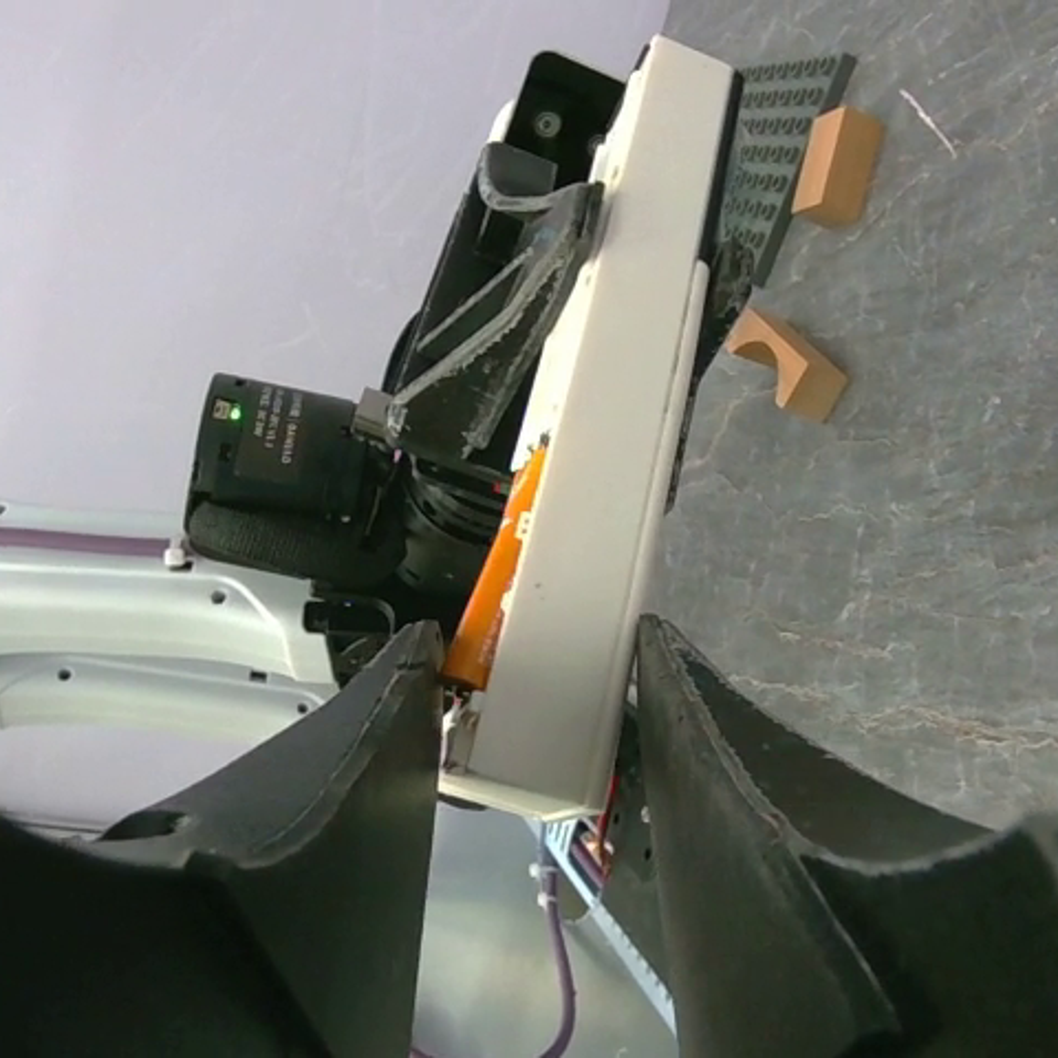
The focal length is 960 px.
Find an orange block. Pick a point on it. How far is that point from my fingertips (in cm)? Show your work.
Where the fingertips would meet: pixel (539, 642), depth: about 14.9 cm
Orange block: pixel (847, 133), depth: about 46.2 cm
Forward = object depth - fingertip depth = 46.2 - 14.9 = 31.3 cm
Right of the fingertips: about 14.7 cm
Down from the fingertips: about -21.1 cm
Distance = sqrt(forward^2 + right^2 + down^2) = sqrt(31.3^2 + 14.7^2 + (-21.1)^2) = 40.5 cm
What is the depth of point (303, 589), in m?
0.36
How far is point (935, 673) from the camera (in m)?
0.36
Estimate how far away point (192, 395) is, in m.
0.74
